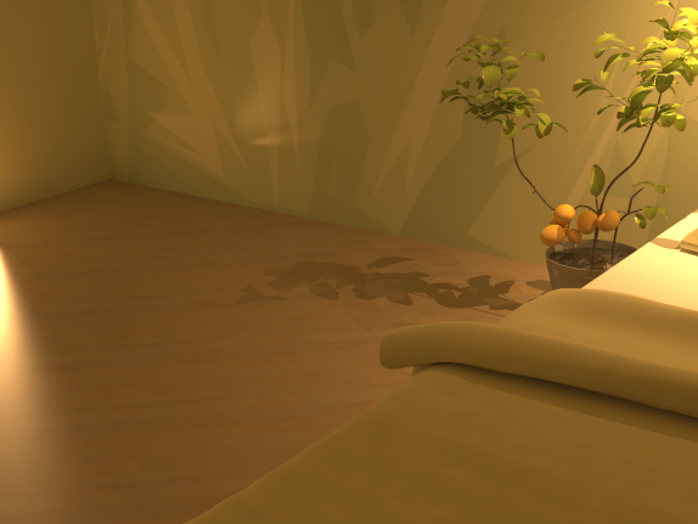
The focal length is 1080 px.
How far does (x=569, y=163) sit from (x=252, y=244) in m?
1.19

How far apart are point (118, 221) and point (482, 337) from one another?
2.64 m

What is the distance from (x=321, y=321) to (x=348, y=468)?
1.64 metres

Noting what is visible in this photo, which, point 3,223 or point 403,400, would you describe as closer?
point 403,400

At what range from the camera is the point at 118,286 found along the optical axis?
3611 mm

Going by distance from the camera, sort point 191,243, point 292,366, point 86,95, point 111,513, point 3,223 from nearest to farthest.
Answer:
point 111,513 < point 292,366 < point 191,243 < point 3,223 < point 86,95

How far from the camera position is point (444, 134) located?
377cm

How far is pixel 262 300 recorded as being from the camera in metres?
3.45

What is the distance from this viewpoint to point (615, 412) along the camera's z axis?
1.80m

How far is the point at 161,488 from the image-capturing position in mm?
2401

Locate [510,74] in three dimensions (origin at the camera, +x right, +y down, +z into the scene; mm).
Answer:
(442, -516, 3004)

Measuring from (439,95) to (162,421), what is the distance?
162cm

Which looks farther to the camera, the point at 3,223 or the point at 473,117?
the point at 3,223

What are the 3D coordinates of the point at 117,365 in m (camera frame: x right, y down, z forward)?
(-0.66, 0.29, 3.02)

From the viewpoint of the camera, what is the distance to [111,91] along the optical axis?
15.6ft

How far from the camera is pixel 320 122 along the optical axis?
4.09 m

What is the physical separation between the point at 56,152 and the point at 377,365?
7.56ft

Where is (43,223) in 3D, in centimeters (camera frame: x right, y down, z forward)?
(-125, -16, 432)

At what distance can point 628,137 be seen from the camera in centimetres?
337

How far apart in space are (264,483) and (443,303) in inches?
72.3

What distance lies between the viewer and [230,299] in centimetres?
347

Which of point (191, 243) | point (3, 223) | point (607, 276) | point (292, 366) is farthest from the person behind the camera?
point (3, 223)

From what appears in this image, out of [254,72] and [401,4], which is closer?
[401,4]
